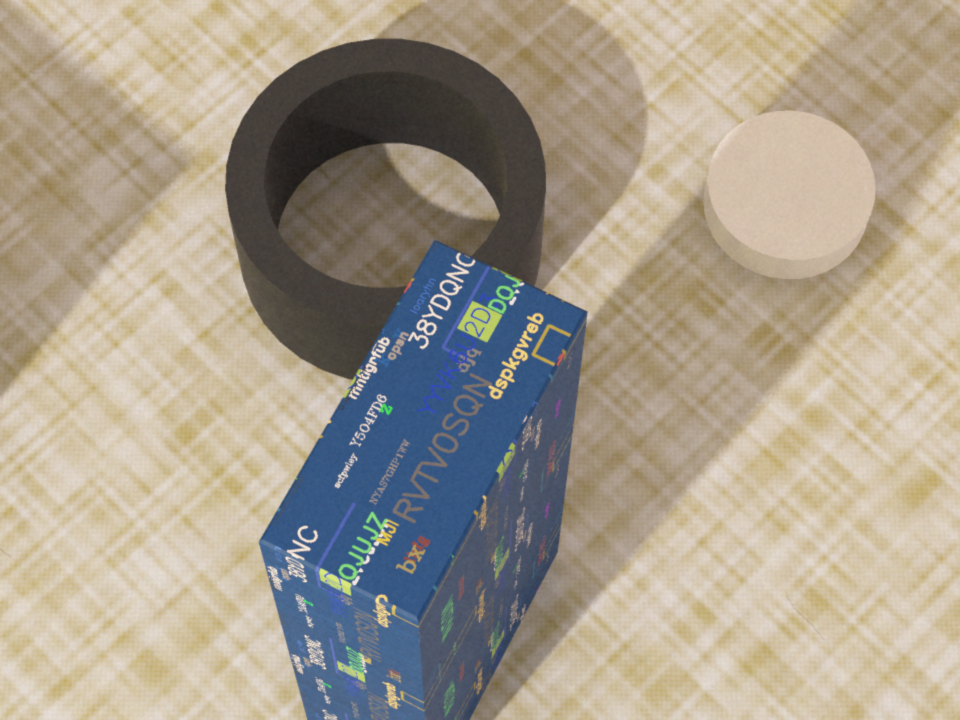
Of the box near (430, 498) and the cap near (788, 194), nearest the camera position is the box.
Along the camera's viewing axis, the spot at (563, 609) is 0.69 m out.
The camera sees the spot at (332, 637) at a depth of 0.55 m.
